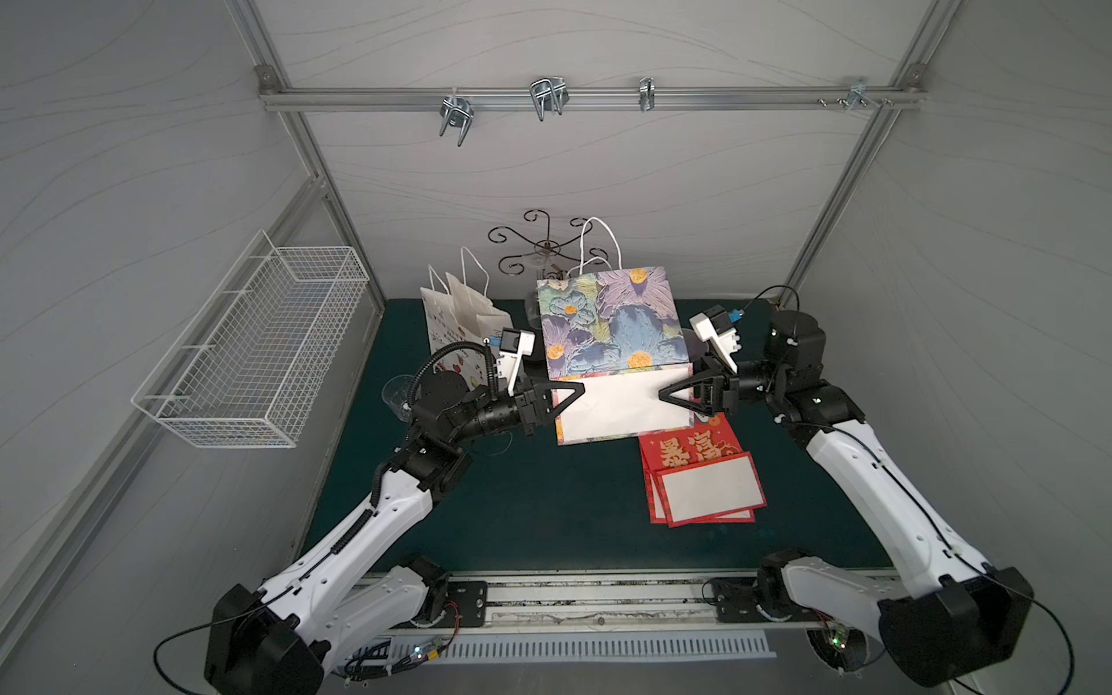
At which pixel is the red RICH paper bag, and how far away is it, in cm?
(654, 487), 87.3 cm
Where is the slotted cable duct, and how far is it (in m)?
(405, 648), 0.712 m
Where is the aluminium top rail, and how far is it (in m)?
(577, 97), 0.802 m
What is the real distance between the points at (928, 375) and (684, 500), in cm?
50.3
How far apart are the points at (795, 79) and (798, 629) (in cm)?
100.8
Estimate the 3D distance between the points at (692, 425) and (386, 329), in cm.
91.0
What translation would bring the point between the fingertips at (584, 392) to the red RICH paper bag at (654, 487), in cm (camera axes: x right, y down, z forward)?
15.5, 22.6, 24.6
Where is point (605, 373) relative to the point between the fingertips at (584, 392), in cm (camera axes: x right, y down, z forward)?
3.1, -2.8, -0.3
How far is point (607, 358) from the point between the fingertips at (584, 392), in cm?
6.1
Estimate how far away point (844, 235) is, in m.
1.02
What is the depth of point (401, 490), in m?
0.51
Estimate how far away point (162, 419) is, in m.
0.55
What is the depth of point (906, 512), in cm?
43.9
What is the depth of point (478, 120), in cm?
87.7
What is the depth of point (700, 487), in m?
0.87
